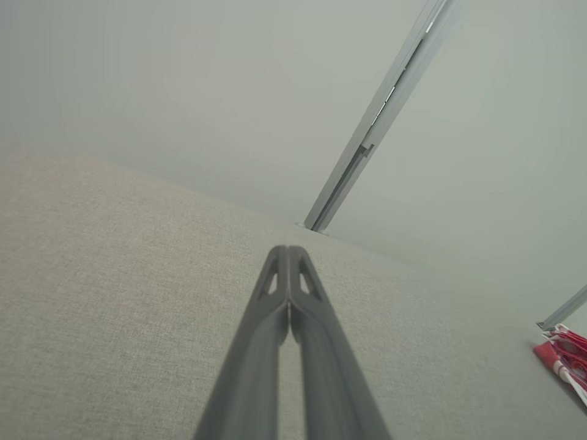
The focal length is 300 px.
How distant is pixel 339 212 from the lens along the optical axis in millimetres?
802

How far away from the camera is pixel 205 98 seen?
61.8 cm

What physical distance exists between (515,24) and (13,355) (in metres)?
0.88

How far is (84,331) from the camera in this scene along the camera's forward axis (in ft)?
0.63

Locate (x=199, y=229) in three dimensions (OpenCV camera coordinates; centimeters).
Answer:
(-10.8, 1.1, 34.3)

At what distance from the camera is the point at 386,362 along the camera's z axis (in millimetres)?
289

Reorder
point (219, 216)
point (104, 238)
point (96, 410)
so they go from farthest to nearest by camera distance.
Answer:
1. point (219, 216)
2. point (104, 238)
3. point (96, 410)

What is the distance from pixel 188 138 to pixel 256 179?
179mm

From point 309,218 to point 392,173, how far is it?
0.24m

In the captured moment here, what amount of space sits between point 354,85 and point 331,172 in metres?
0.20

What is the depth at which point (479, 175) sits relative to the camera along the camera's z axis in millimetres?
764

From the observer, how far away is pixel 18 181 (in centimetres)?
28.7

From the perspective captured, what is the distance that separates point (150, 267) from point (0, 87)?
2.101 ft

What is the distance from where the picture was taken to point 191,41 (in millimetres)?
561

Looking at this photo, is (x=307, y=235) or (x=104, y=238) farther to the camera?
(x=307, y=235)

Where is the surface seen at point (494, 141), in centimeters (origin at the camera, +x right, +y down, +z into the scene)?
(49.0, -19.1, 71.9)

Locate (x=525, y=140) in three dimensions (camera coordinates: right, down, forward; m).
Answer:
(0.569, -0.194, 0.720)

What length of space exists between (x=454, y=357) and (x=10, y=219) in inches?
18.38

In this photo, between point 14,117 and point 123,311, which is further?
point 14,117

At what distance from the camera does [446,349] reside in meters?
0.36

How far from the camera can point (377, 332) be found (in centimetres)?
32.2

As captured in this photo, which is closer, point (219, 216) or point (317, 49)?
point (219, 216)

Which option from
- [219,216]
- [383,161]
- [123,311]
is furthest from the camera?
[383,161]
